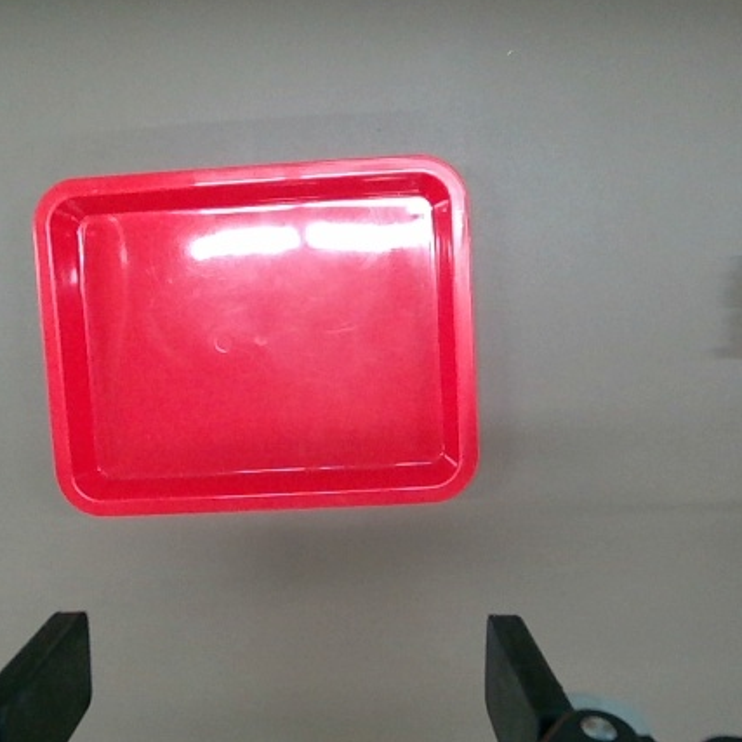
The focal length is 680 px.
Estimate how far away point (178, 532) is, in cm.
56.3
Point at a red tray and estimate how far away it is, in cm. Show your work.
Position in the image: (258, 336)
Endpoints: (45, 351), (474, 326)
Apparent size = sqrt((474 - 45)^2 + (351 - 326)^2) = 430 px
Physical size: about 33.1 cm
Distance = focal length * physical size / apparent size = 680 * 33.1 / 430 = 52.3 cm
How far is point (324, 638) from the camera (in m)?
0.566
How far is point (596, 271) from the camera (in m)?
0.532
